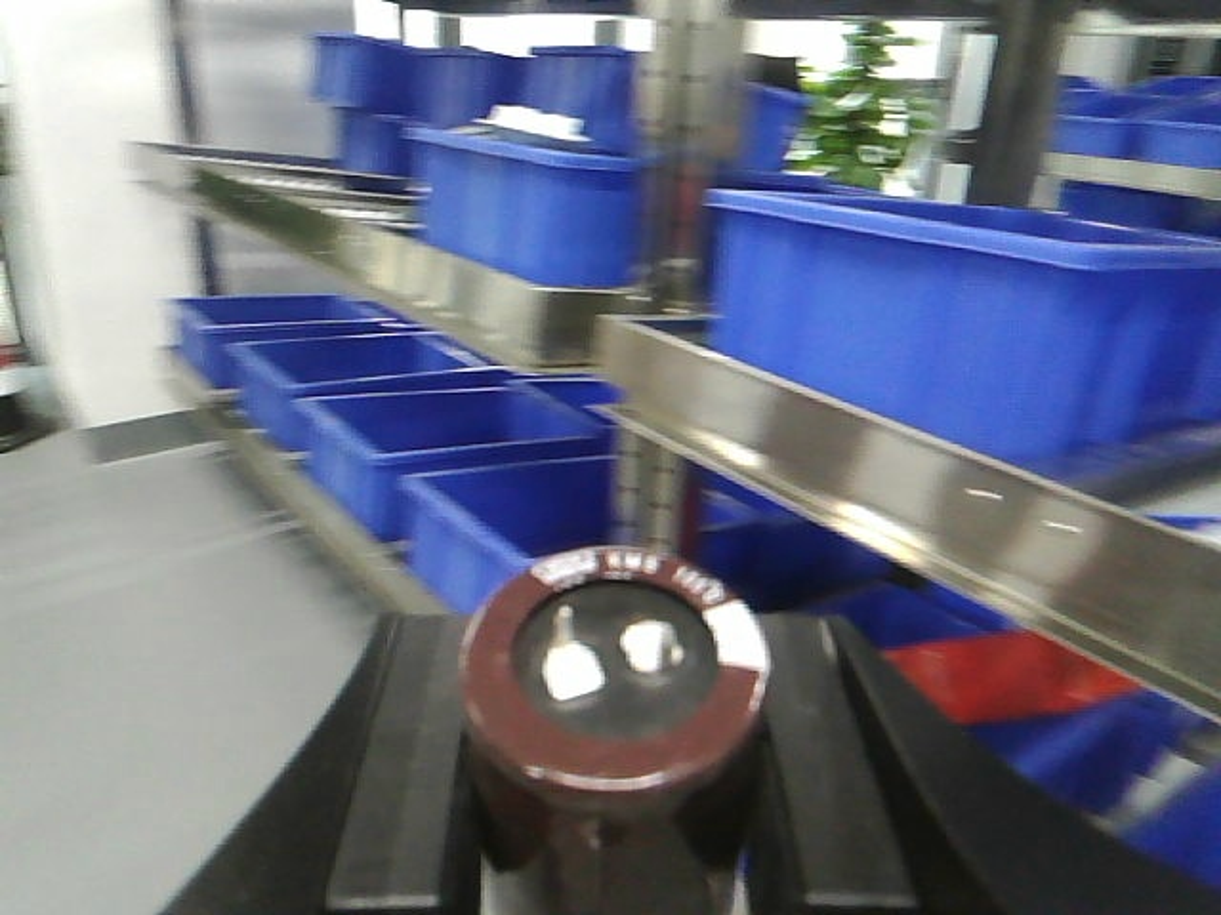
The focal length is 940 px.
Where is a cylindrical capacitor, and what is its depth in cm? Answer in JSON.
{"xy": [617, 666], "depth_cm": 9.6}
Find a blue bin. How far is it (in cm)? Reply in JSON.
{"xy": [548, 218], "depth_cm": 117.6}
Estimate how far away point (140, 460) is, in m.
2.933
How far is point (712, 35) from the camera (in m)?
1.058
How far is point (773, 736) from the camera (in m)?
0.104
